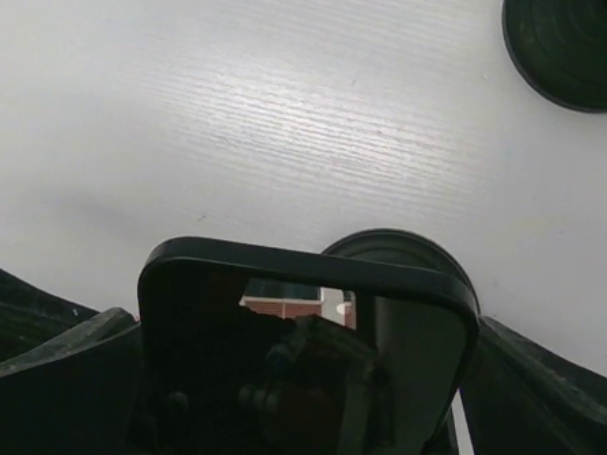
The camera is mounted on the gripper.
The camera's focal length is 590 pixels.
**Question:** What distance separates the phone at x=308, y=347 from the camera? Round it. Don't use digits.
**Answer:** Thirteen centimetres

